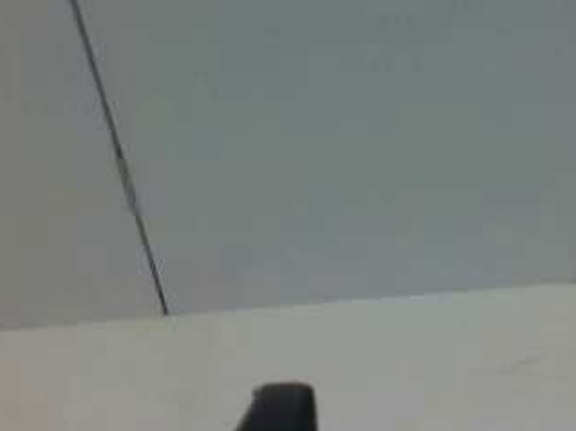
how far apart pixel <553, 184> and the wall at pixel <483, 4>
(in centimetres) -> 15.3
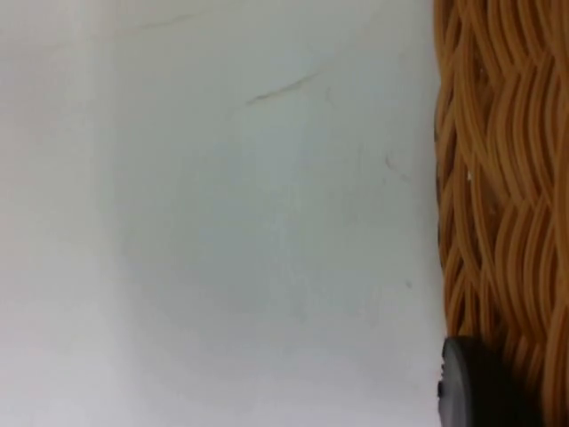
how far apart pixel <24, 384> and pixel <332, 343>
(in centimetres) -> 15.2
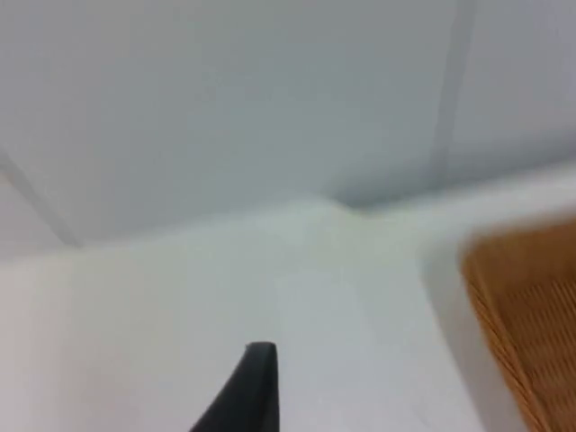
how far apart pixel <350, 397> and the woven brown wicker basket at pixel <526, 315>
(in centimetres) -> 18.0
